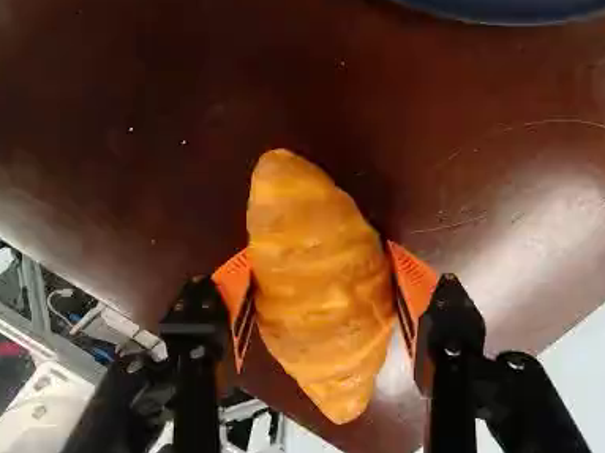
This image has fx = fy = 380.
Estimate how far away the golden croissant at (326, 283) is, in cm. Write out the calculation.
Physical size ≈ 5.8 cm
Opposite edges: (255, 293), (389, 276)
Apparent size = √((389 − 255)² + (293 − 276)²) = 135 px
Distance = focal length × physical size / apparent size = 380 × 5.8 / 135 = 16.3 cm
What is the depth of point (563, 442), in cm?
9.5
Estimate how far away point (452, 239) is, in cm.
19.2
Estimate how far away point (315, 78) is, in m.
0.167
